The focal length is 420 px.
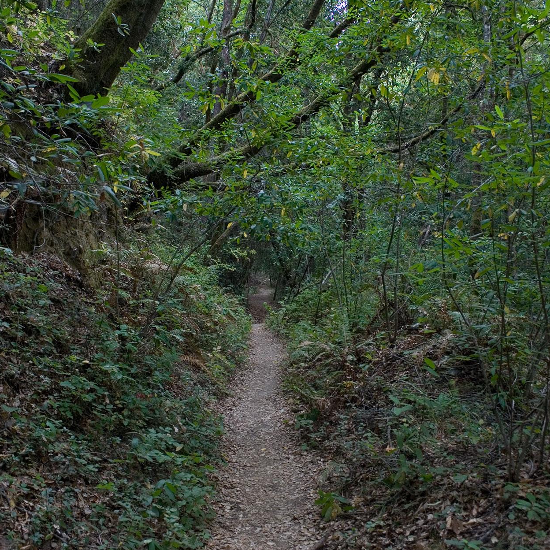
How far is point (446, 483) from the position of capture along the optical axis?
4349 mm

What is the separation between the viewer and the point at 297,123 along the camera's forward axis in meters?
10.3

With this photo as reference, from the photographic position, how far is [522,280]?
3.83m

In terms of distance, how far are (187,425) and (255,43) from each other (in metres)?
5.74

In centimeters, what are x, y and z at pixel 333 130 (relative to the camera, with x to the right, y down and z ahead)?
(114, -280, 816)

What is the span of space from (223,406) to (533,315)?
635 centimetres

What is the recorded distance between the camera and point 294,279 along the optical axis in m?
24.9

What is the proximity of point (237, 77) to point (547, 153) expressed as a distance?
4467mm

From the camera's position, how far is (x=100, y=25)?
23.3ft

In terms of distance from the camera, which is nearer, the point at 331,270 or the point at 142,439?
the point at 142,439

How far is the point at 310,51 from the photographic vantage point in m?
9.33

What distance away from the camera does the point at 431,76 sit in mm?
4809

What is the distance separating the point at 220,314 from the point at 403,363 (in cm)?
708

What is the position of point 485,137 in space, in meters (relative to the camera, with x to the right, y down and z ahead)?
(3.13, -2.05, 6.28)

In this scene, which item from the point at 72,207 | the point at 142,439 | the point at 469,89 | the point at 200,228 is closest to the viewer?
the point at 72,207

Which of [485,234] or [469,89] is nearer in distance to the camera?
[485,234]

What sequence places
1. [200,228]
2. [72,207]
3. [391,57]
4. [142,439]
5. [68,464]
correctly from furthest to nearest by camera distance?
[200,228], [391,57], [142,439], [68,464], [72,207]

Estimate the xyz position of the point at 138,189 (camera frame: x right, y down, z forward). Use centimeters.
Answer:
(-185, -116, 572)

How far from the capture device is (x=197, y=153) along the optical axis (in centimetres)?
699

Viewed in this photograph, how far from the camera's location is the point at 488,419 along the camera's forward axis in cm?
523

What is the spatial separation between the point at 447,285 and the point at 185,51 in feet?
14.7

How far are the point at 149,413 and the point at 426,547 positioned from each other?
12.4 ft

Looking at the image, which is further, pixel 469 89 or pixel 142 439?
pixel 469 89
